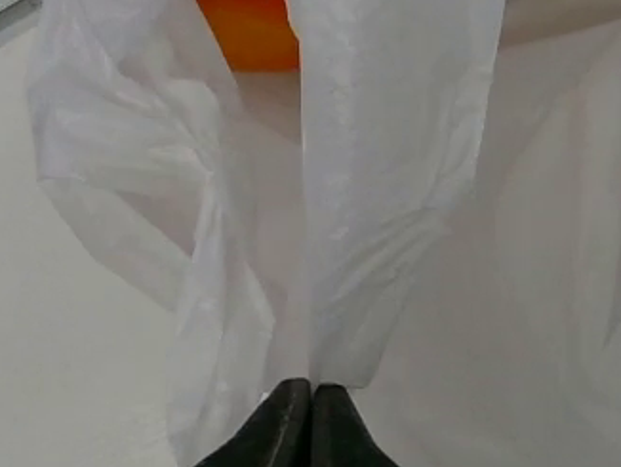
<question>How far back from the lens is point 115,426?
(1) 31 cm
(2) 18 cm</question>
<answer>1</answer>
<question>distance camera point 532,437
(1) 27 cm
(2) 203 cm
(3) 53 cm
(4) 104 cm</question>
<answer>1</answer>
<question>How far is it from point 328,416 over to point 115,426?
(1) 8 cm
(2) 21 cm
(3) 5 cm
(4) 13 cm</question>
<answer>2</answer>
<question>From the camera, how far is point 511,336?
(1) 41 cm
(2) 29 cm</question>
<answer>2</answer>
<question>What's the camera depth reading for point 471,435?
(1) 51 cm
(2) 28 cm
(3) 94 cm</question>
<answer>2</answer>
<question>Depth estimate for point 80,298, please.
(1) 32 cm
(2) 62 cm</question>
<answer>1</answer>
